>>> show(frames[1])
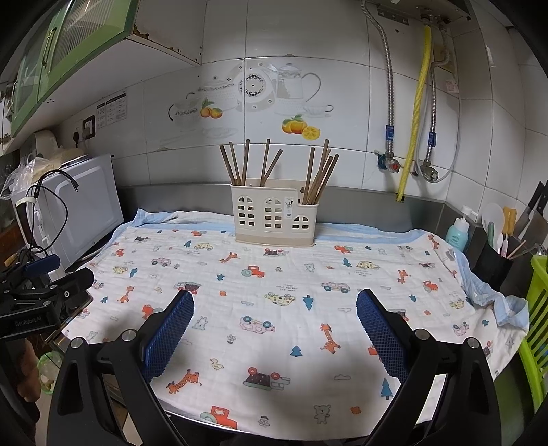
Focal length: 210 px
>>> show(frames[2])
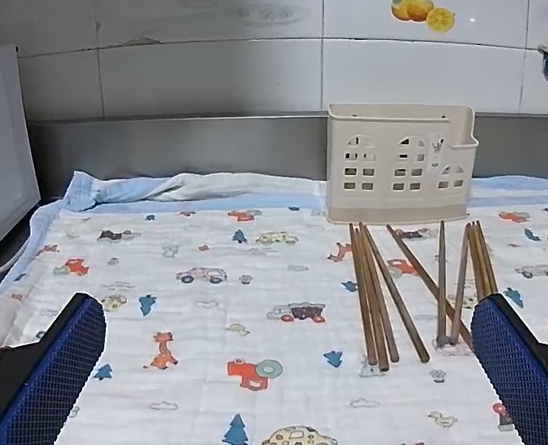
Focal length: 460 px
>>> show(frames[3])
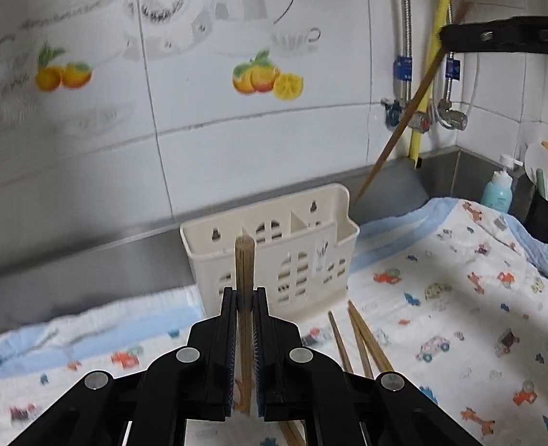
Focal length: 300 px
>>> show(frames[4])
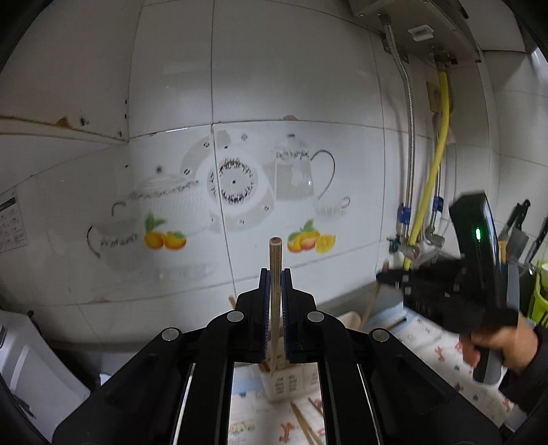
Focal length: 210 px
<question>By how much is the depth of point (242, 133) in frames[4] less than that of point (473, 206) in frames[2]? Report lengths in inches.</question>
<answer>13.1</answer>
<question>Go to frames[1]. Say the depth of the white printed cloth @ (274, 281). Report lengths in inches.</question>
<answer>15.3</answer>
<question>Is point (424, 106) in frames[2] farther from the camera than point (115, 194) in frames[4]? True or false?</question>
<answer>true</answer>
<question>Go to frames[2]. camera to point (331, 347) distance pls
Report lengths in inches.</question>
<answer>15.2</answer>
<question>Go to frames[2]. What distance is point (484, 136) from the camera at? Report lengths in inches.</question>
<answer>25.5</answer>
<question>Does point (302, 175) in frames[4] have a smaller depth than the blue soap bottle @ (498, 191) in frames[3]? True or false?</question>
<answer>true</answer>
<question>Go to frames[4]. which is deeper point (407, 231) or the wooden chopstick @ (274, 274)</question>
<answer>point (407, 231)</answer>
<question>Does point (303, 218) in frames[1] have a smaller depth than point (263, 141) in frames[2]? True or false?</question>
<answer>true</answer>
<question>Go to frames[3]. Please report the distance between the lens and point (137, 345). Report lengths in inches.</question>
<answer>12.6</answer>
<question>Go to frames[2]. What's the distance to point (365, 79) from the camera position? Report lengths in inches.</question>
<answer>24.8</answer>
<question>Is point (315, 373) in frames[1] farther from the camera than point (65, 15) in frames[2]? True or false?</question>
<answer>false</answer>
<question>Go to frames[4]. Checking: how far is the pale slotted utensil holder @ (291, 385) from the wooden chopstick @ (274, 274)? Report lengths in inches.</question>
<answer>11.2</answer>
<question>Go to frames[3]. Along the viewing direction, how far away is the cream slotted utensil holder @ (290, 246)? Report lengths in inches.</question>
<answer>11.2</answer>
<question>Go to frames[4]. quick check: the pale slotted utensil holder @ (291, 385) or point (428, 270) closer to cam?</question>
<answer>point (428, 270)</answer>
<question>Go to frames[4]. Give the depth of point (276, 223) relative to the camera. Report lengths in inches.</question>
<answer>13.3</answer>
